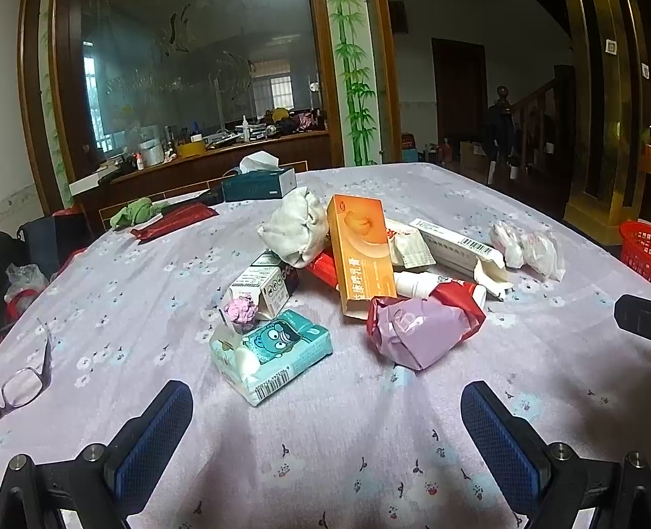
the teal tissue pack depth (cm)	21.0
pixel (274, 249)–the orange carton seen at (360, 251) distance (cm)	7.4
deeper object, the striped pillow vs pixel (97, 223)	not in view
